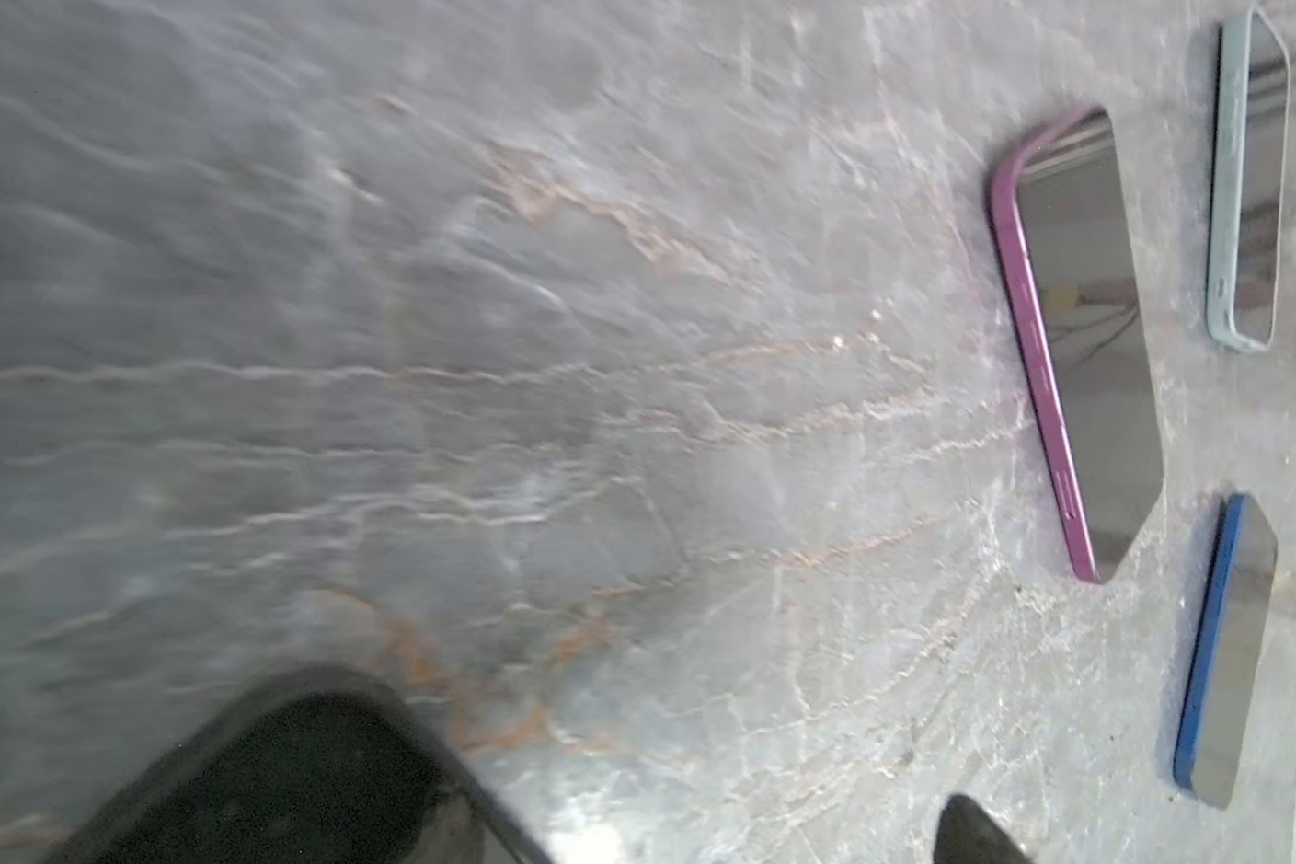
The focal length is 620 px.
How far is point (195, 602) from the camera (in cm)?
7.9
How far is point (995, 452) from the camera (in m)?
0.19
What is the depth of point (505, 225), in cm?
10.1
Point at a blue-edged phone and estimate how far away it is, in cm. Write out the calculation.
Pixel: (1235, 610)
Edge pixels: (1199, 798), (1257, 503)
Size in the image = sqrt((1257 - 1199)^2 + (798 - 503)^2) = 301 px
Actual size ≈ 14.7 cm
Distance = focal length * actual size / size in the image = 620 * 14.7 / 301 = 30.3 cm
